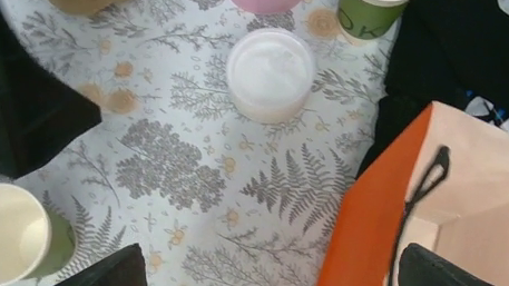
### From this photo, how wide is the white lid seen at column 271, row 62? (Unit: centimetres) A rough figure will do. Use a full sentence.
The physical width of the white lid seen at column 271, row 62 comes out to 9 centimetres.

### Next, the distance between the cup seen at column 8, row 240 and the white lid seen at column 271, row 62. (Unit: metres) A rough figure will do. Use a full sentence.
As the crow flies, the cup seen at column 8, row 240 to the white lid seen at column 271, row 62 is 0.32 metres.

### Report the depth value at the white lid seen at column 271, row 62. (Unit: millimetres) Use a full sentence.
From the lens, the white lid seen at column 271, row 62 is about 511 millimetres away.

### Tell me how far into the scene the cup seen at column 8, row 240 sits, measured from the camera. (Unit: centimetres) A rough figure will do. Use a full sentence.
From where the picture was taken, the cup seen at column 8, row 240 is about 48 centimetres away.

